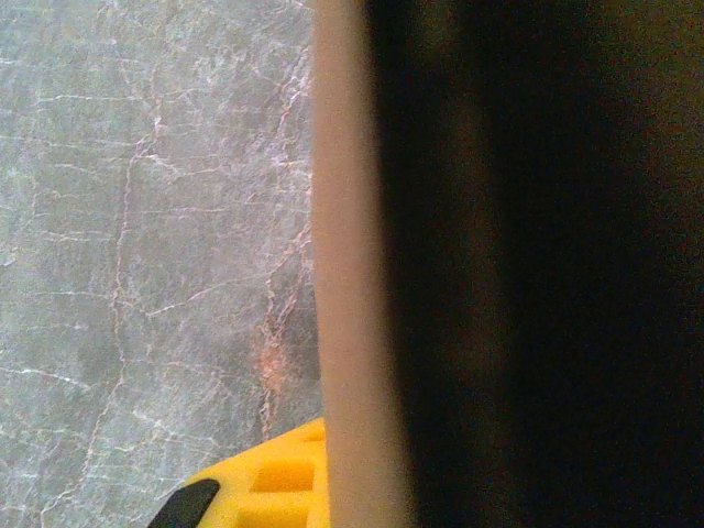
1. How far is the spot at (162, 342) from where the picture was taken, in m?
0.146 m
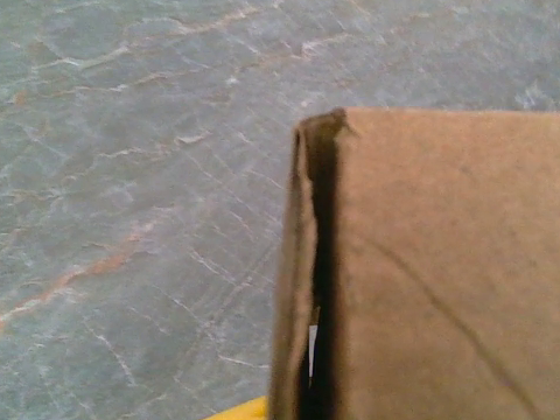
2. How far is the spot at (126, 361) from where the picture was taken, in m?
0.157 m
